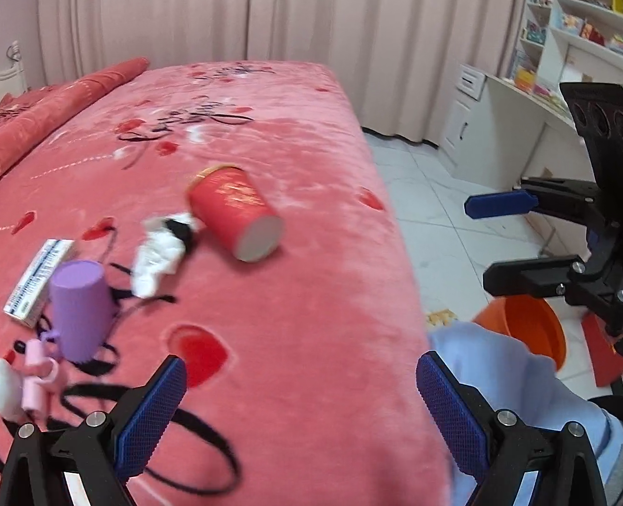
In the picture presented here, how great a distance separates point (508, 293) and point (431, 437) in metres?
0.145

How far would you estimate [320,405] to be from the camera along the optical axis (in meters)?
0.179

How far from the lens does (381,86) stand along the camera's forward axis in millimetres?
1604

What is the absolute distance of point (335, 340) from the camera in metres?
0.220

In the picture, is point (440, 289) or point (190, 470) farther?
point (440, 289)

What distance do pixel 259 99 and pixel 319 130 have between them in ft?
0.858

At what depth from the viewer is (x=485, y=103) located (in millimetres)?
1257

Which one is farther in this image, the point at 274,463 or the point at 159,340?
the point at 159,340

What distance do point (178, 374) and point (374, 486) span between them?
0.151 meters

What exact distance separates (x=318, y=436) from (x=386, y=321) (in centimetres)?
12.2

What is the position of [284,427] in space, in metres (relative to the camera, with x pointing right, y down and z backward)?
(-0.017, 0.114, -0.164)

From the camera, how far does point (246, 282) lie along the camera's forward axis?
247 mm

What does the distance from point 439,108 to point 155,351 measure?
2.100 metres

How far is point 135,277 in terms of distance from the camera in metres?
0.210

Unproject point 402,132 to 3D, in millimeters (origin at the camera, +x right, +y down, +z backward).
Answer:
(642, -859, -1843)

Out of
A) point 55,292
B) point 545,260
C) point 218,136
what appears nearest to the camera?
point 545,260

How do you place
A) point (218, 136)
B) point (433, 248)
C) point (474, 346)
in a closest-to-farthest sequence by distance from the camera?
1. point (474, 346)
2. point (218, 136)
3. point (433, 248)

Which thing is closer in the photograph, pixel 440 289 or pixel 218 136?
pixel 218 136

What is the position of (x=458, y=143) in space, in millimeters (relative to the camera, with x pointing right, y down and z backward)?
(897, -690, -1508)

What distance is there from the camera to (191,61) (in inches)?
54.68

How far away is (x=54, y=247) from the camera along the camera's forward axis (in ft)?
0.769

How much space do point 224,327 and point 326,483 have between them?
140 millimetres

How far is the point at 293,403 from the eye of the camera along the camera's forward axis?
177 mm
